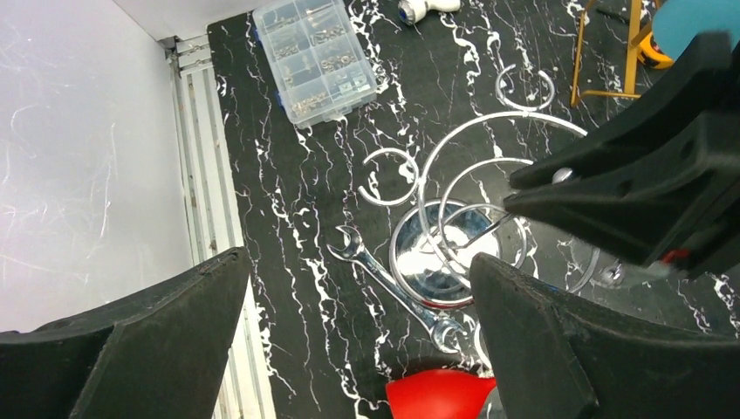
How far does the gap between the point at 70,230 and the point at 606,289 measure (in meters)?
0.623

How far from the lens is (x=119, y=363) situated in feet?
0.235

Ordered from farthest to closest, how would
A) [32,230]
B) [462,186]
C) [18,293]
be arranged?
[462,186]
[32,230]
[18,293]

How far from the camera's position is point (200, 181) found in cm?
60.5

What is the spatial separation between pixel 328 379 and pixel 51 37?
1.723 ft

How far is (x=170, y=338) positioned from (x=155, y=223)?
506mm

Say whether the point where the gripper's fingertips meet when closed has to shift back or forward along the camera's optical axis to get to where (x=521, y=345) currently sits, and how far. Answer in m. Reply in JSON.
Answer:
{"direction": "back", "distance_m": 0.048}

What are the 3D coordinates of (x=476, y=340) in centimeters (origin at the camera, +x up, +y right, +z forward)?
(-16.4, 14.5, 48.2)

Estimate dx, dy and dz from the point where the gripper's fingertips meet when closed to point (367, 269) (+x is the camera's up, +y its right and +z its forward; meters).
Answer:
(-0.059, 0.009, 0.367)

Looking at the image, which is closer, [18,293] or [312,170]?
[18,293]

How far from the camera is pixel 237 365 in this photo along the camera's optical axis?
522 mm

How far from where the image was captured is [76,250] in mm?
386

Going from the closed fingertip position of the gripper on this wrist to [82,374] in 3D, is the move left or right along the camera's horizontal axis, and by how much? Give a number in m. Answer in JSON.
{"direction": "left", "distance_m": 0.045}

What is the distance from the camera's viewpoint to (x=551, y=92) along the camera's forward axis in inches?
21.00

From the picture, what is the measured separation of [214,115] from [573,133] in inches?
21.30

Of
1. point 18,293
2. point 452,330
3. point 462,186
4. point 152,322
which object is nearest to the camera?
point 152,322

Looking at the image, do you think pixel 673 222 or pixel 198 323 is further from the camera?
pixel 673 222

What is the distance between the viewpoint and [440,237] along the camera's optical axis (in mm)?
511

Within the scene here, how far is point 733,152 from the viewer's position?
122 millimetres

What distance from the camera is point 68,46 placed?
0.446m

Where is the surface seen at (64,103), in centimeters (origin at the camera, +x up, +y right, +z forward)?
(12.3, -33.6, 41.8)

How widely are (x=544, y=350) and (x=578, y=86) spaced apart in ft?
1.824

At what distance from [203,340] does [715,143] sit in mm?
176

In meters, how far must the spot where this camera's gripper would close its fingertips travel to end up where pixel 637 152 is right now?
0.153

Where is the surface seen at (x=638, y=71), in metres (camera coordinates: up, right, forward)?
(0.200, 0.387, 0.523)

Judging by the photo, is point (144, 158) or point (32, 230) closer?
point (32, 230)

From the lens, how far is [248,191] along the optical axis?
1.848 feet
